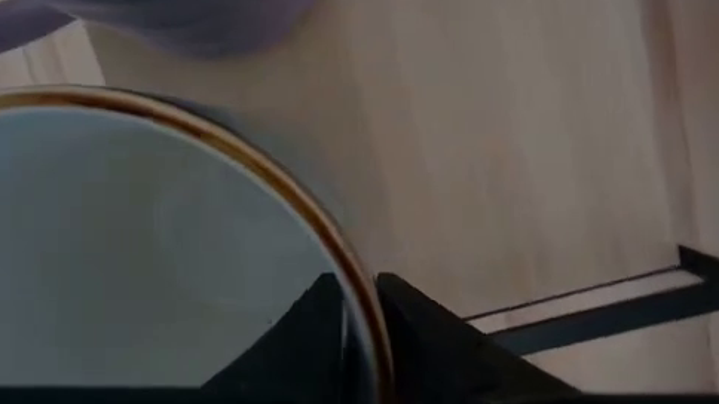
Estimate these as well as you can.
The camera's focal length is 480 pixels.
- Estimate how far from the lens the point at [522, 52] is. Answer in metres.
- That's 0.183 metres.
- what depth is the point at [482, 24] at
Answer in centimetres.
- Looks like 18.1 centimetres.
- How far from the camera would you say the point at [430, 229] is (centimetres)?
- Looks like 19.3 centimetres.
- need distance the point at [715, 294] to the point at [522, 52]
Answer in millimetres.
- About 109 millimetres, straight-line.
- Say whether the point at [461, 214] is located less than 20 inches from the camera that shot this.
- Yep
